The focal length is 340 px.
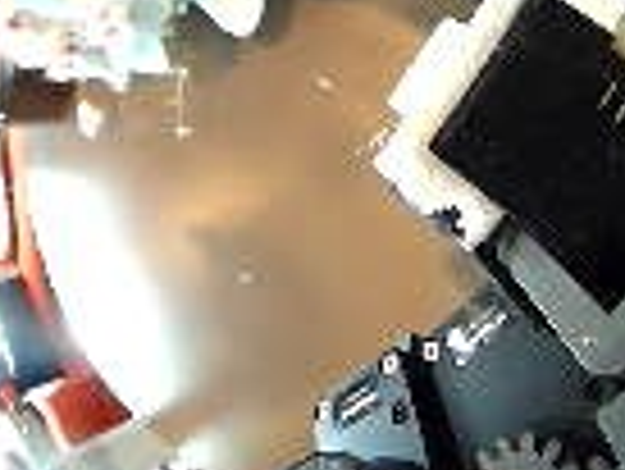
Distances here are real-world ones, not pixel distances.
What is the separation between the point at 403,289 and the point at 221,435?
27.4 cm

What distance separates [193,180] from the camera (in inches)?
10.92

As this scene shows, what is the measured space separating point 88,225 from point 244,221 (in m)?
0.269

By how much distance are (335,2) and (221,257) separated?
0.211 m

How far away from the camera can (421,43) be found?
0.545 feet

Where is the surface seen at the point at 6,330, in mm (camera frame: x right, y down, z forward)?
(-941, 377, 869)

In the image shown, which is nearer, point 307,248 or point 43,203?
point 307,248

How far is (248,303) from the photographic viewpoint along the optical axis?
0.278 metres

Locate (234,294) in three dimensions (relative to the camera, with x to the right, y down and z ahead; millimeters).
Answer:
(-62, 50, 283)

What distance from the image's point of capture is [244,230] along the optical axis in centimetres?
26.2

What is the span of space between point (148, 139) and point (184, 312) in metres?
0.169

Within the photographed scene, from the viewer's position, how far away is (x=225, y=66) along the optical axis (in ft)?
0.766

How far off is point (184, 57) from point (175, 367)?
1.034 feet

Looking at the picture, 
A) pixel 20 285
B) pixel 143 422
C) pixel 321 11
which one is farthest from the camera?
pixel 20 285

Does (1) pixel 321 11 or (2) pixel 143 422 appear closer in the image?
(1) pixel 321 11

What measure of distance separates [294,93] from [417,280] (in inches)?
5.56

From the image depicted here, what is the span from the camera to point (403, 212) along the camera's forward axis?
19.9 centimetres

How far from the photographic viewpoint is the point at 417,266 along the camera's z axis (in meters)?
0.204

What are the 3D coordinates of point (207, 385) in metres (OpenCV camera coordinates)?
(-0.100, 0.154, 0.336)

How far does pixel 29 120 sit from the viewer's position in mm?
342

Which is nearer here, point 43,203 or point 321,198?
point 321,198

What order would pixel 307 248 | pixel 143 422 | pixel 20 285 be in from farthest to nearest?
pixel 20 285 → pixel 143 422 → pixel 307 248

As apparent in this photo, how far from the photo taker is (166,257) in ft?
1.050
